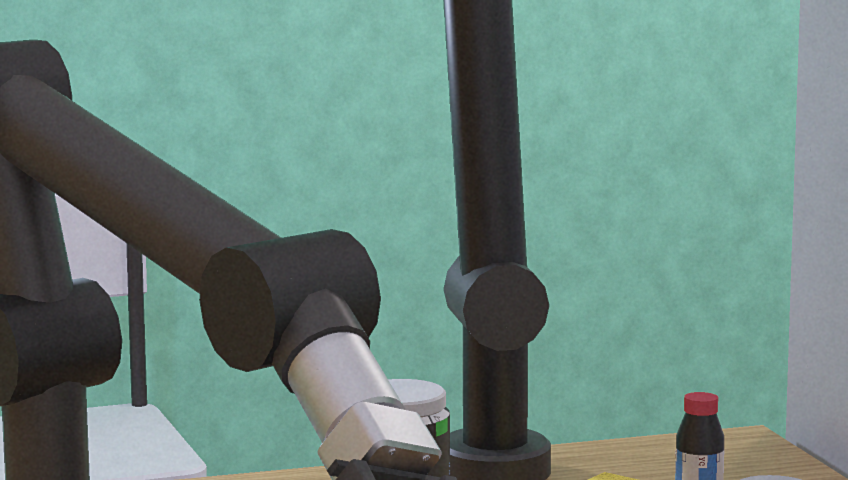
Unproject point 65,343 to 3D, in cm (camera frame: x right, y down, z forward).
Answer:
(-30.2, 8.7, 170.7)

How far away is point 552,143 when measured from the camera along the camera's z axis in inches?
169.49

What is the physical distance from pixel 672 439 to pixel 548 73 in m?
2.270

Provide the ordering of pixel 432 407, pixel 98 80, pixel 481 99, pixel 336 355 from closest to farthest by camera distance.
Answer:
1. pixel 336 355
2. pixel 432 407
3. pixel 481 99
4. pixel 98 80

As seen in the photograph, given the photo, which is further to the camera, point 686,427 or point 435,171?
point 435,171

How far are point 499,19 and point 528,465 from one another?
0.419 metres

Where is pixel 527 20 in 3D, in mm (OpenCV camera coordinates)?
(216, -458, 4232)

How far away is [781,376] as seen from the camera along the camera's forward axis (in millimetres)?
4613

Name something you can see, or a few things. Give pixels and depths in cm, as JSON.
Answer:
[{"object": "bottle", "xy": [700, 439], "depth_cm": 178.7}]

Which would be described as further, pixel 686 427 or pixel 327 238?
pixel 686 427

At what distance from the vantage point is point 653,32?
170.80 inches

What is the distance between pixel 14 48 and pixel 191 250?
0.297m

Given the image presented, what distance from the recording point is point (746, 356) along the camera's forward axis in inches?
179.96

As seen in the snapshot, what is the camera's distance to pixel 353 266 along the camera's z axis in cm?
154.4

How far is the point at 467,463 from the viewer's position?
1.908m

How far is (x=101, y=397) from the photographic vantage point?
4.066 meters

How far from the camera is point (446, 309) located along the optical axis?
4292 millimetres

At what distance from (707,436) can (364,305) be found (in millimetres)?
401
